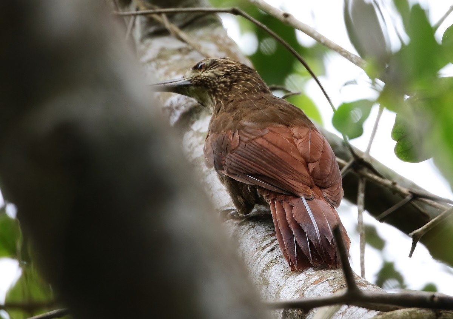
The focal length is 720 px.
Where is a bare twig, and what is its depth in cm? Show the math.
Position in the image: (263, 27)
Edges: (115, 13), (358, 156)
Span in pixels = √((358 − 115)² + (156 − 13)²) = 282 px
True span ≈ 26.4 cm
Depth = focal length × true span ÷ span in pixels = 720 × 26.4 ÷ 282 = 67.4 cm
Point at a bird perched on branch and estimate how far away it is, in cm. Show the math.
Position in the image: (270, 158)
Edges: (203, 60), (339, 265)
Span in pixels = √((339 − 203)² + (265 − 60)²) = 246 px
True span ≈ 19.5 cm
Depth = focal length × true span ÷ span in pixels = 720 × 19.5 ÷ 246 = 57.1 cm
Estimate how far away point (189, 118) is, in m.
0.658
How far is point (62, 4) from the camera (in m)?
0.306
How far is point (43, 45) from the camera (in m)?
0.303
